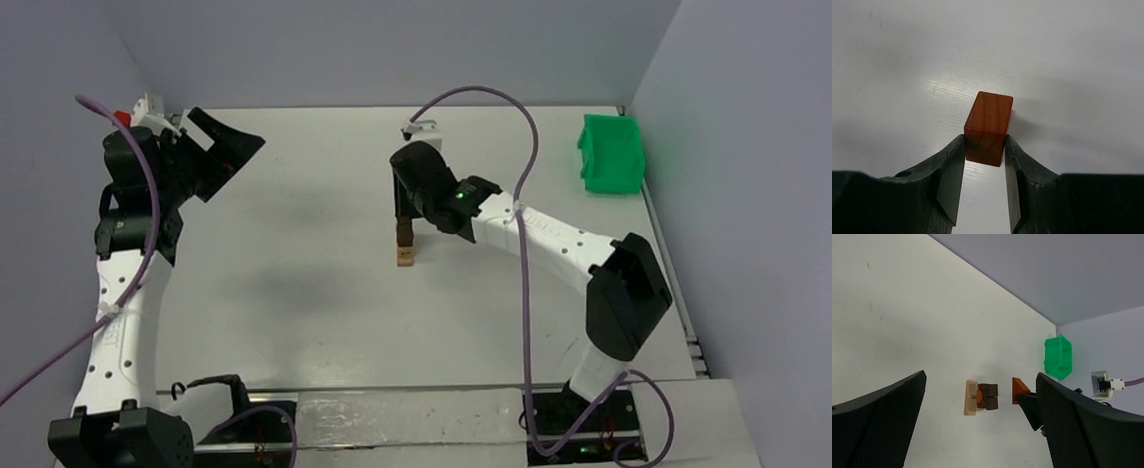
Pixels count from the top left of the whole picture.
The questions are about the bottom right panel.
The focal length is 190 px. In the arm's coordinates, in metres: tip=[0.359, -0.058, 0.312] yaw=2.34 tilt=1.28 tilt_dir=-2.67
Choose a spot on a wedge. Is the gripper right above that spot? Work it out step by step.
Wedge: pixel (1018, 390)
Where the gripper would land: (870, 391)
Error right in the image: about 0.240 m
Error up in the image: about 0.011 m
Image right, in the arm's axes = (cos(yaw), sin(yaw)) = (cos(2.34), sin(2.34)) = (-0.696, 0.718)
Image up, in the arm's axes = (-sin(yaw), cos(yaw)) = (-0.718, -0.696)
Move = error right * image right + error up * image up = 0.240 * (-0.696, 0.718) + 0.011 * (-0.718, -0.696) = (-0.175, 0.165) m
Target = tip + move = (0.359, -0.058) + (-0.175, 0.165) = (0.184, 0.107) m
Distance to move = sqrt((-0.175)^2 + 0.165^2) = 0.241 m
Lined up (within 0.02 m)? 0.241 >= 0.02, so no
